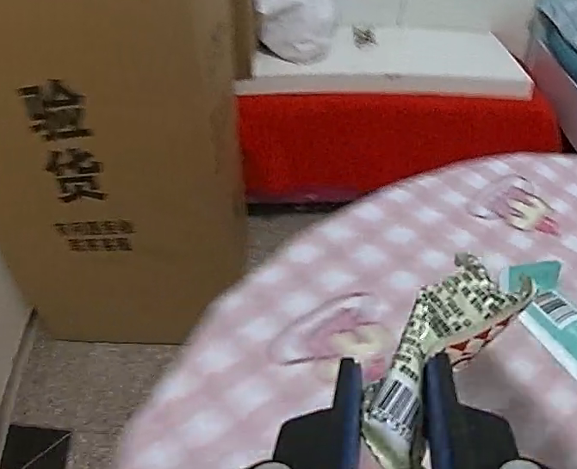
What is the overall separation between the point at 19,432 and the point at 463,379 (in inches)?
39.70

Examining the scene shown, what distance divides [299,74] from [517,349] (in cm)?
97.0

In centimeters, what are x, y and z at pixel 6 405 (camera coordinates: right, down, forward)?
(-57.8, 33.0, 91.5)

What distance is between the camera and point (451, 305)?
0.146 meters

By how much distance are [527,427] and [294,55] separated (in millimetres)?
1065

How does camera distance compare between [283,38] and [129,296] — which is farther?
[283,38]

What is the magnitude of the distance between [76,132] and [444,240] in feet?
2.079

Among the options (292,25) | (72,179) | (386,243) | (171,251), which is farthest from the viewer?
(292,25)

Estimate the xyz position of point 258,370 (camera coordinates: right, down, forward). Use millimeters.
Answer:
(-14, 58, 222)

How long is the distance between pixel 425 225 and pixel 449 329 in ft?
0.496

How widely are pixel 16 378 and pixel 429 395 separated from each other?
1083 mm

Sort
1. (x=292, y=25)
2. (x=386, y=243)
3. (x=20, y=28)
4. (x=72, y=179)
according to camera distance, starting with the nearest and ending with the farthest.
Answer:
(x=386, y=243) < (x=20, y=28) < (x=72, y=179) < (x=292, y=25)

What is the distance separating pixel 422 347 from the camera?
0.136 metres

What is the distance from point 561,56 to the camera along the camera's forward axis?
45.19 inches

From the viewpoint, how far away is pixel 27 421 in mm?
945

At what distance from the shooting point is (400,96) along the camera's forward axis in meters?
1.111

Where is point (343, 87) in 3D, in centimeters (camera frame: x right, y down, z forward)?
(11.2, -31.9, 111.7)

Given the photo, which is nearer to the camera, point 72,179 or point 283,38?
point 72,179

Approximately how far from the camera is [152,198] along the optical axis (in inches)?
32.66

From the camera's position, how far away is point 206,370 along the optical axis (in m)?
0.223

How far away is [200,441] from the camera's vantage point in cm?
19.9

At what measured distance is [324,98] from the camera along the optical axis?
3.624 feet
